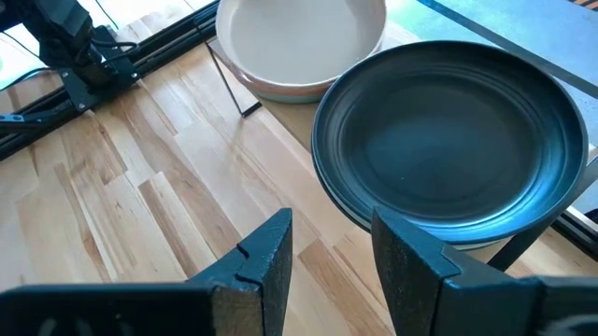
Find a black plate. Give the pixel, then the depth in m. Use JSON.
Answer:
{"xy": [448, 140], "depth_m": 0.253}

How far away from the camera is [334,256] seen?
1.312ft

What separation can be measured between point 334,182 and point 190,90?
0.436 m

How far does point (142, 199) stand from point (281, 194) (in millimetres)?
220

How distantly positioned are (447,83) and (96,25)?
785mm

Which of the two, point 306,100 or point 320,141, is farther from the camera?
point 306,100

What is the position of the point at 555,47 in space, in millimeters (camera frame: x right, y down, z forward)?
(1385, -673, 1660)

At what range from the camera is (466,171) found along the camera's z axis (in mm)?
236

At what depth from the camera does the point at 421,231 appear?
85 mm

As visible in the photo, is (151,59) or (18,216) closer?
(18,216)

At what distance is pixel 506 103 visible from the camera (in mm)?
248

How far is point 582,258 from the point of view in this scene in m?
0.365

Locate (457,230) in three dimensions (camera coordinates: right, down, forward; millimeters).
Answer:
(105, 42, 208)

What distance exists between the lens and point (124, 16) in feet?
2.294

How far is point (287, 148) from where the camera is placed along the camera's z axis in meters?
0.486

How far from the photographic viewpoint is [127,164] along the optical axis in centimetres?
50.4

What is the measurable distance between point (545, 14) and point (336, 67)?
7.022 feet

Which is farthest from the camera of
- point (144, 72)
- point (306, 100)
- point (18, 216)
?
point (144, 72)
